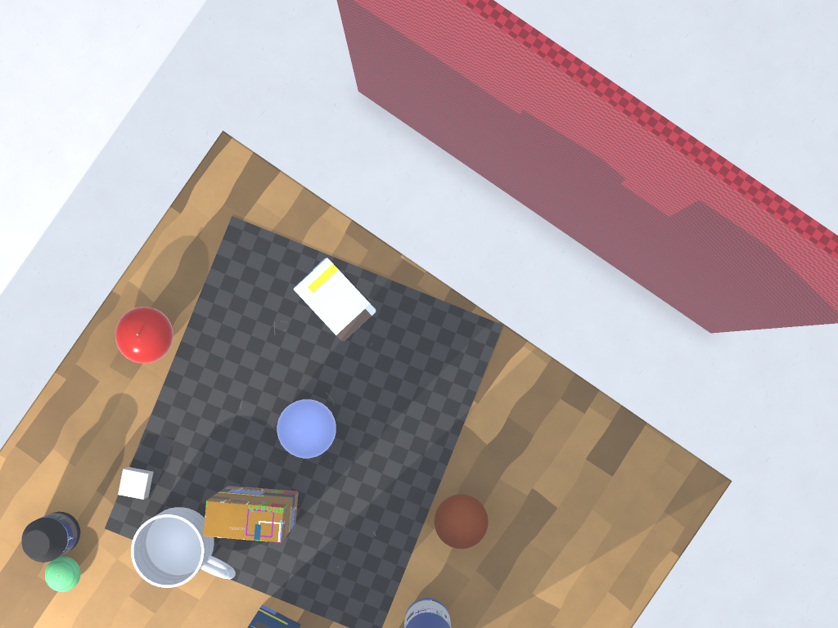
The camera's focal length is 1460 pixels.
> Report the depth value at pixel (423, 589). A rough figure will do. Write numbers in words.
One hundred sixty-eight centimetres
> What's the 3D distance the box at pixel (250, 513) to pixel (52, 106)? A rough figure will do. Write numbers in words.
One hundred twenty-five centimetres
> how far the ball at pixel (306, 428) from pixel (164, 535)
A rough figure will do. Write numbers in words.
Twenty-two centimetres
> The ball at pixel (306, 428) is how far from the camera? A rough figure will do. Write numbers in words.
One hundred sixty-two centimetres
> What is the distance between the camera and pixel (164, 535)? A rough figure will do. Write numbers in words.
One hundred sixty-eight centimetres
